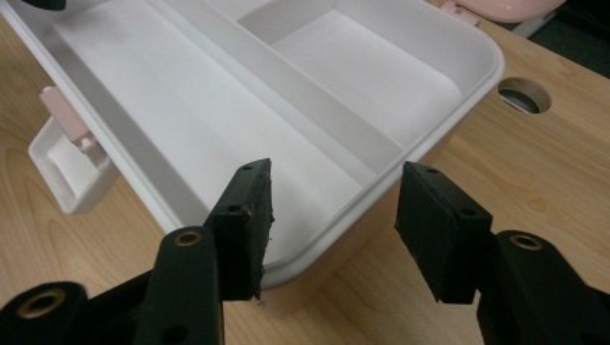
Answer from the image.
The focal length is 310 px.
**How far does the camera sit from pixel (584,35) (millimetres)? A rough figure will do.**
Close to 1354mm.

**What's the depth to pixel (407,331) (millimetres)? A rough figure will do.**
199mm.

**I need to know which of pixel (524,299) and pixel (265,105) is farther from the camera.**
Pixel (265,105) is deeper.

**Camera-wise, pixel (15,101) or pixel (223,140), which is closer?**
Pixel (223,140) is closer to the camera.

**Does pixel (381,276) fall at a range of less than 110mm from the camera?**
No

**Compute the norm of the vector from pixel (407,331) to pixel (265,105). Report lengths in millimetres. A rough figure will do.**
It's about 166mm.

